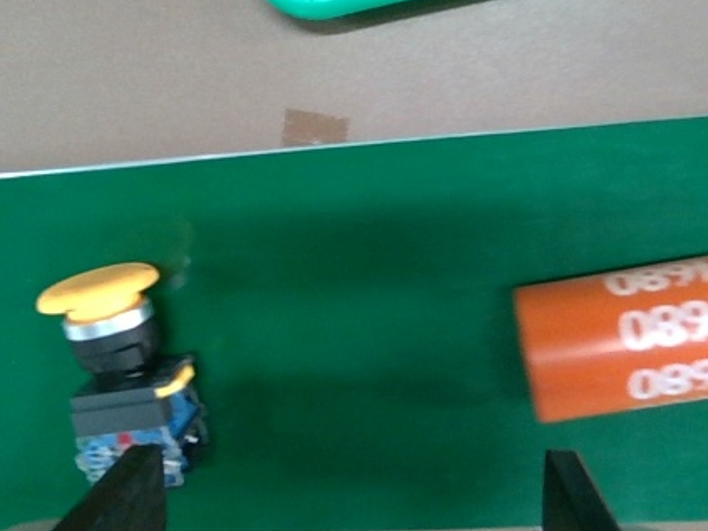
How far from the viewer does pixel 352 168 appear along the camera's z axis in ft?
0.736

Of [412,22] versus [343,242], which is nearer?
[343,242]

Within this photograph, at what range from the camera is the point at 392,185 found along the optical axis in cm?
22.4

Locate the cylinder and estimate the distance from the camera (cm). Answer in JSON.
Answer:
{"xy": [663, 329], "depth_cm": 19.7}

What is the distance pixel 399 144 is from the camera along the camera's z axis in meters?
0.220

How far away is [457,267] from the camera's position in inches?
8.94

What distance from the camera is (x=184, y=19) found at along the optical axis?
292 millimetres

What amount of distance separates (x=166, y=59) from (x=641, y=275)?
0.734 ft

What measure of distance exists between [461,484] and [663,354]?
92mm

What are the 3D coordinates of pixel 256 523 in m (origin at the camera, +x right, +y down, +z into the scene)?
(-0.037, 0.100, 0.260)

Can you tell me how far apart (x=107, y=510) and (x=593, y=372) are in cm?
14.3

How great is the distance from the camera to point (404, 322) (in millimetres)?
234

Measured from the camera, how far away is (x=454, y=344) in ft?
0.766

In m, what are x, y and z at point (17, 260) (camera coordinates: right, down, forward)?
(-0.124, -0.002, 0.248)

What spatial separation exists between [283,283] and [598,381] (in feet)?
0.369

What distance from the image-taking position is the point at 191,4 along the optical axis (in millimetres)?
290

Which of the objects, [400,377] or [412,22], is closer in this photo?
[400,377]

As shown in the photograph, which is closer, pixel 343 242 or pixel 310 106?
pixel 343 242
